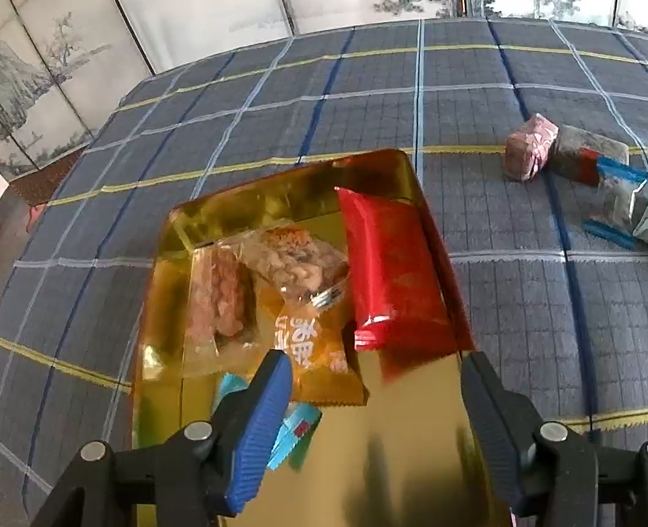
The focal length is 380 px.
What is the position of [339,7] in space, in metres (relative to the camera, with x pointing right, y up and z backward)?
(0.021, 0.713, -0.875)

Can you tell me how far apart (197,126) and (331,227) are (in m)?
0.27

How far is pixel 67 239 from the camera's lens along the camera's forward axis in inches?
15.16

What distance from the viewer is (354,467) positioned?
178mm

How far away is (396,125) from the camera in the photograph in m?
0.33

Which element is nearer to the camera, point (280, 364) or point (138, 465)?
point (138, 465)

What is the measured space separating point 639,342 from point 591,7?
1096 millimetres

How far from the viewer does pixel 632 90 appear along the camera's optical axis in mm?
284

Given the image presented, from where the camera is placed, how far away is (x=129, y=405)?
9.26 inches

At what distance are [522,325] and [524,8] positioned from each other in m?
1.00

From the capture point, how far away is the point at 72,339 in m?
0.29

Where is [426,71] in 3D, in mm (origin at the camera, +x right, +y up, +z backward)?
(111, 219, -377)

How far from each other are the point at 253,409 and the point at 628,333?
21.1cm

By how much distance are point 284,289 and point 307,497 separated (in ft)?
0.38

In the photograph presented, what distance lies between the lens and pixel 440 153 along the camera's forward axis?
0.29 m

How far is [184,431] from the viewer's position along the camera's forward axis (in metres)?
0.08

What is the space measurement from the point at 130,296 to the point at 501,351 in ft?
0.94

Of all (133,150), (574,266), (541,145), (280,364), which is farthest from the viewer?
(133,150)

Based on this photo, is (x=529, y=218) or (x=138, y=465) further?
(x=529, y=218)

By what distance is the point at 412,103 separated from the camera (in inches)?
13.54

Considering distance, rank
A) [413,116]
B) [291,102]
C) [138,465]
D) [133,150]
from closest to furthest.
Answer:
[138,465] < [413,116] < [291,102] < [133,150]

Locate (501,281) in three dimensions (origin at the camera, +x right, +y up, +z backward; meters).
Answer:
(0.108, -0.011, -0.212)

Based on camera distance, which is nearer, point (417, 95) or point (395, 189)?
point (395, 189)
